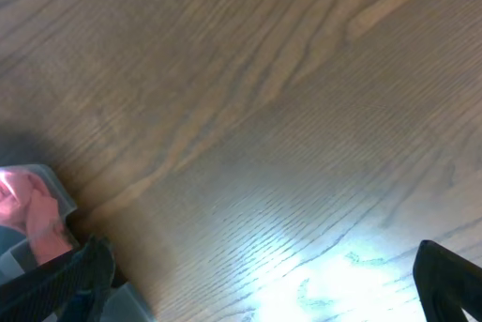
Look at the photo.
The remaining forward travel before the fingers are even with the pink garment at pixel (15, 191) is 17.2cm.
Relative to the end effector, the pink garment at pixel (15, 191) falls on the left.
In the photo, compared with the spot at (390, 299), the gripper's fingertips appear higher.
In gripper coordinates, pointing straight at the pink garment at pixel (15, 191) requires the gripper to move down.
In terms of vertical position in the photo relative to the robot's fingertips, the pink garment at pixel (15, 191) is further up.
